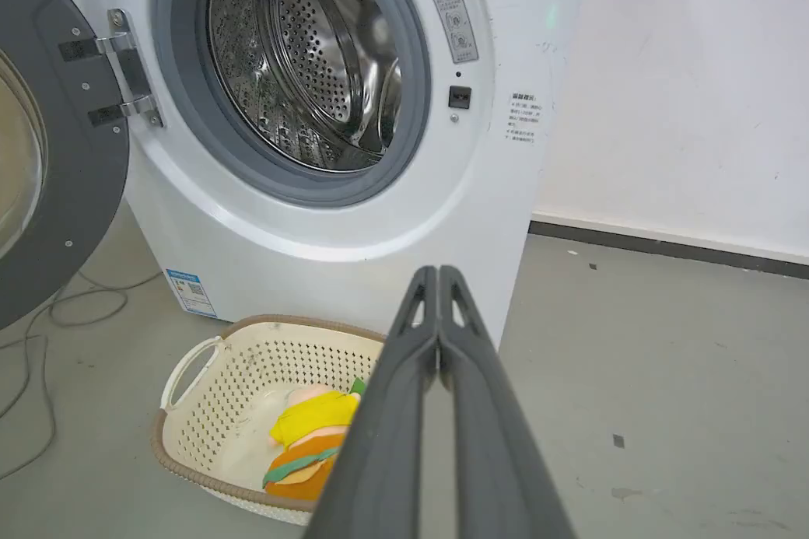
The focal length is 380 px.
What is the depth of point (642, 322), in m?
0.81
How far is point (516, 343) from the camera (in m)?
0.76
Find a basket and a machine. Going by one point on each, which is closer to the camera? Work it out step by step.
Basket: pixel (281, 353), depth ≈ 61.8 cm
Machine: pixel (309, 116), depth ≈ 79.0 cm
Depths: 61.8 < 79.0
Closer: basket
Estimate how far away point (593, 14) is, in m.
0.71
